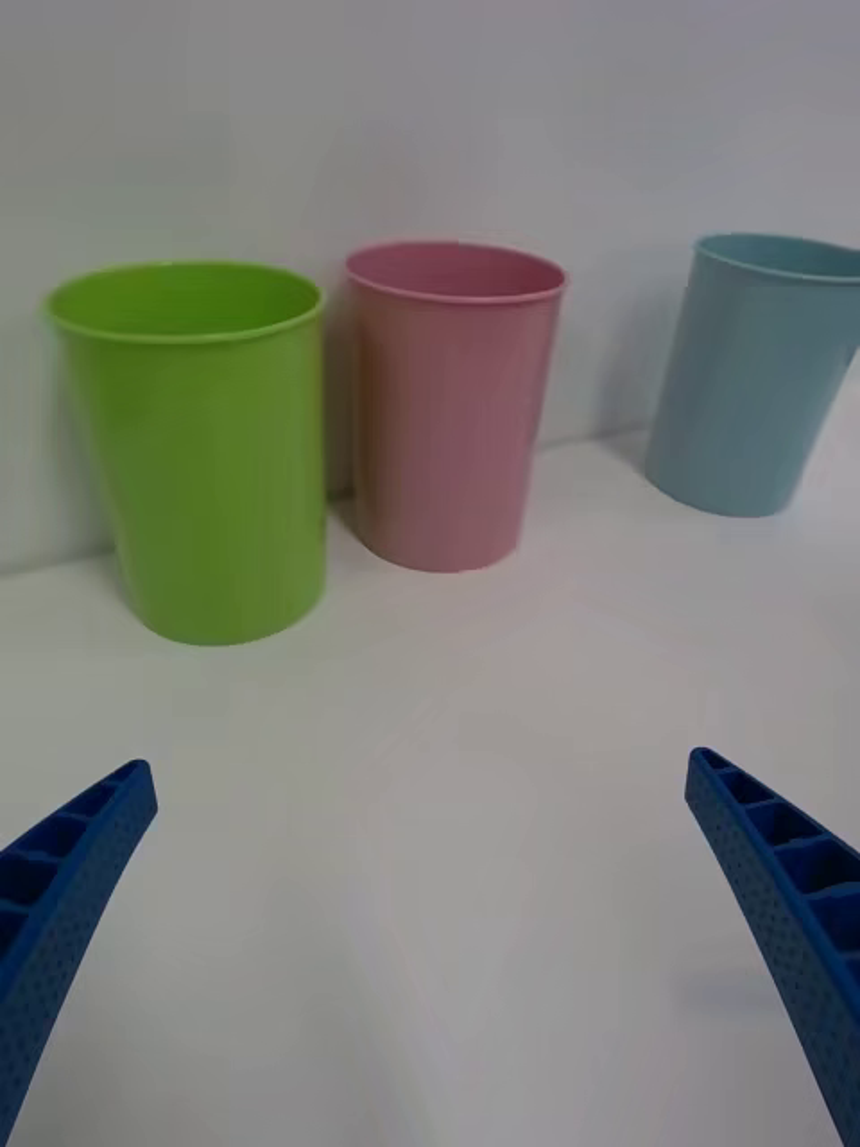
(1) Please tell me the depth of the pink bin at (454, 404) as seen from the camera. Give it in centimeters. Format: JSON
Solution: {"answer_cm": 49.6}
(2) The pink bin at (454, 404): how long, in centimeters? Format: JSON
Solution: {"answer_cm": 26.7}
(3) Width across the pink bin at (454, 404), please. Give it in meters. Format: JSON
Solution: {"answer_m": 0.146}
